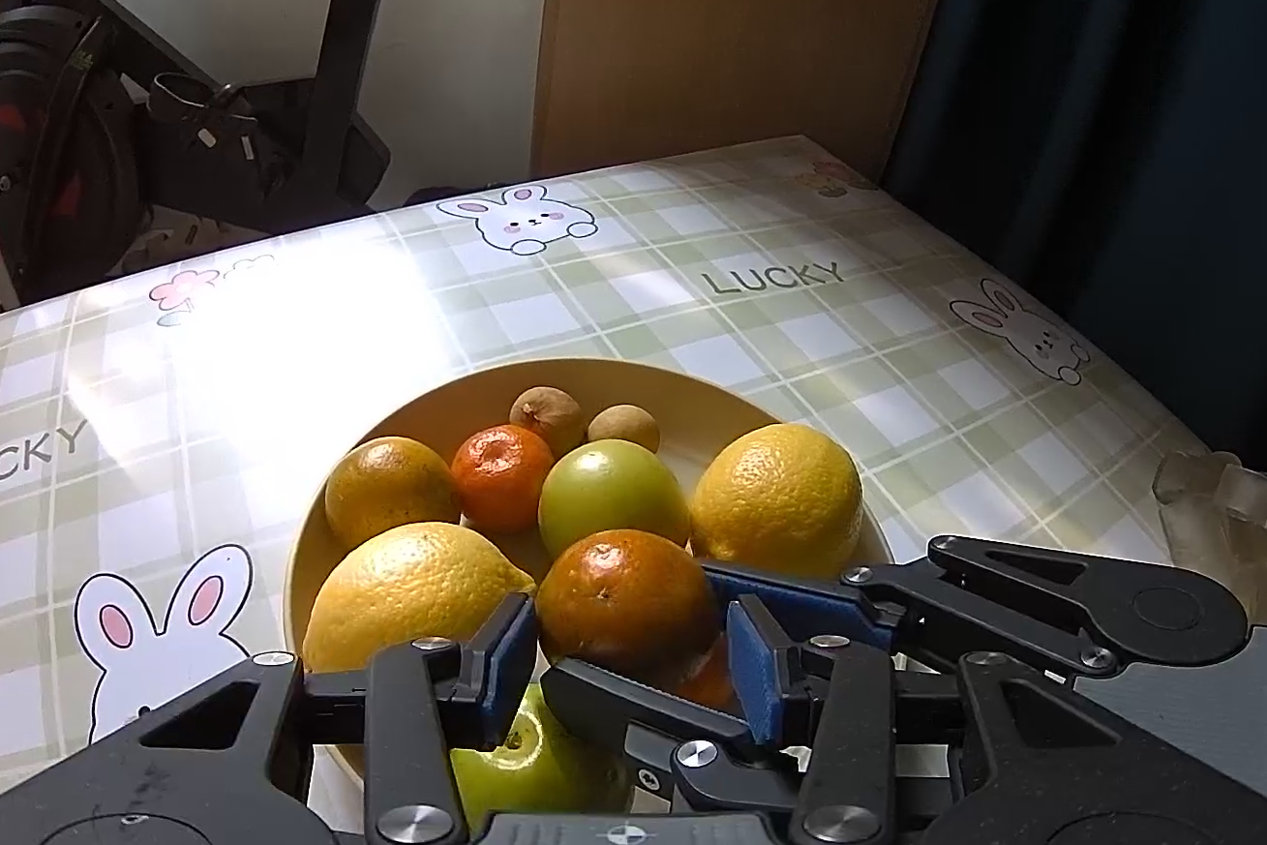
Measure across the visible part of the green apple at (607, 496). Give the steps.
True size ≈ 4.3 cm
Opposite edges: (539, 505), (681, 488)
Size in pixels = √((681 - 539)² + (505 - 488)²) = 143 px
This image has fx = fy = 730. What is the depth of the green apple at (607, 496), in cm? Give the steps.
Distance = focal length × true size / size in pixels = 730 × 4.3 / 143 = 22.0 cm
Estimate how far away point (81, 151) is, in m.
0.784
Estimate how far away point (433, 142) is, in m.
1.202
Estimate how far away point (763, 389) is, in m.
0.325
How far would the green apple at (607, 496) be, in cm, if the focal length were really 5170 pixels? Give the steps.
Distance = focal length × true size / size in pixels = 5170 × 4.3 / 143 = 155.5 cm
